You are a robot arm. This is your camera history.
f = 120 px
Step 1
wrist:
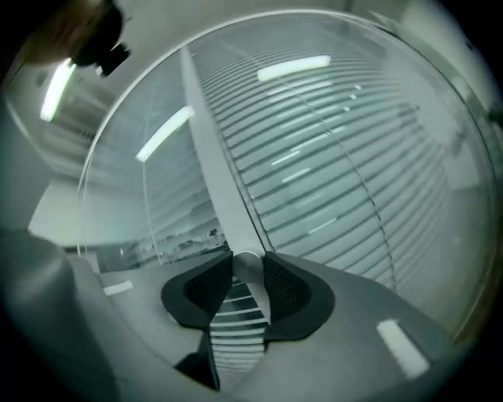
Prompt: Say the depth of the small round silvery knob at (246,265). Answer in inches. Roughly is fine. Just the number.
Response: 4

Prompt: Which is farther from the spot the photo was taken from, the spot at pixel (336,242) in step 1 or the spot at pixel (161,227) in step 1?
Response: spot at pixel (161,227) in step 1

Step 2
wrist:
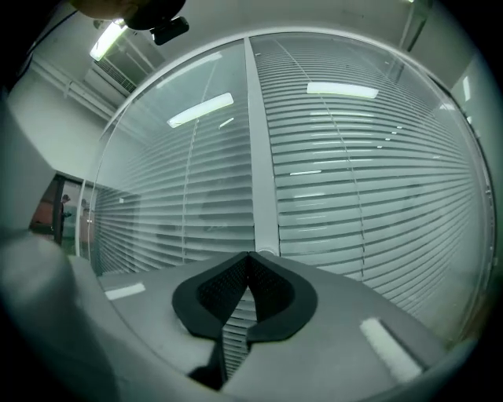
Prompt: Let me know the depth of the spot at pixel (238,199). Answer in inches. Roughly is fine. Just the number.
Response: 9

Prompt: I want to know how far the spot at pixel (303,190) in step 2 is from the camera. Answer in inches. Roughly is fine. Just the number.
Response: 7

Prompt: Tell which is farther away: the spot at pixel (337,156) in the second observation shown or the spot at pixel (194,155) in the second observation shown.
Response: spot at pixel (194,155) in the second observation shown

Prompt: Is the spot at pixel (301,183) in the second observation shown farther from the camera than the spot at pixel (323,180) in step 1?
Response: Yes.

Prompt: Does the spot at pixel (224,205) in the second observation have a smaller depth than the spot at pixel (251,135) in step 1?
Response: No.

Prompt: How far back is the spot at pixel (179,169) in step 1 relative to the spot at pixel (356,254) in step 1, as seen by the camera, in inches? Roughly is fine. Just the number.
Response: 3

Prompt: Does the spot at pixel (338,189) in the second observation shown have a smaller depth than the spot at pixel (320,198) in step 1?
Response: No.

